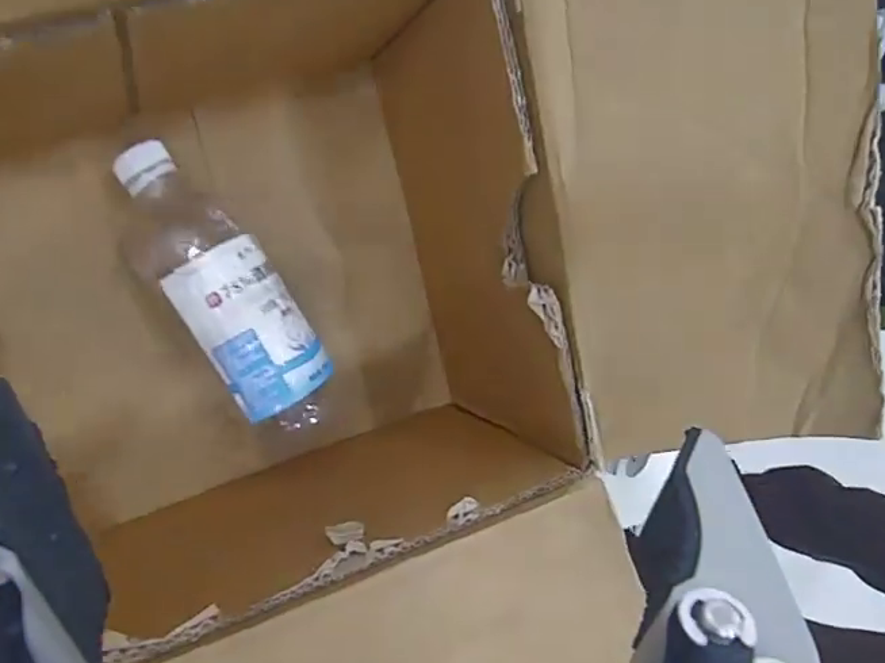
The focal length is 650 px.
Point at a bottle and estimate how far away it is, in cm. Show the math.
Position in the image: (183, 245)
Endpoints: (118, 157), (324, 424)
Span in pixels = √((324 − 118)² + (424 − 157)²) = 337 px
Physical span ≈ 18.9 cm
Depth = focal length × physical span / span in pixels = 650 × 18.9 / 337 = 36.5 cm
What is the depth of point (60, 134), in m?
0.332
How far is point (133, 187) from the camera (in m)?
0.343
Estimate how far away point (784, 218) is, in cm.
25.3
